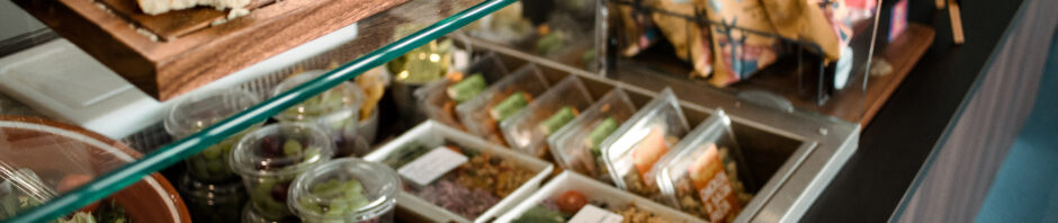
### How long do you think the white label at (x=432, y=166) is? Tell me briefly.
About 8 cm.

